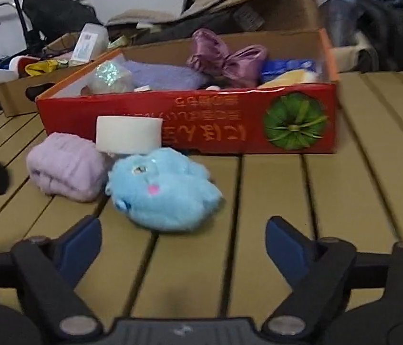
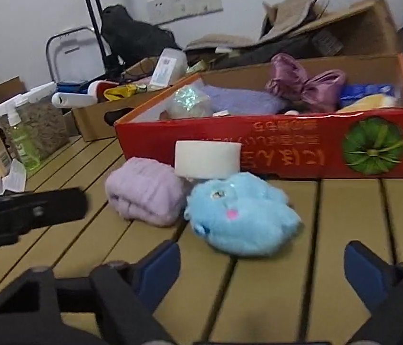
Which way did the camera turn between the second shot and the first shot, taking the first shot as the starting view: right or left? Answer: Left
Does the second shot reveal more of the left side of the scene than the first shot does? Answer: Yes
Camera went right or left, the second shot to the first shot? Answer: Right
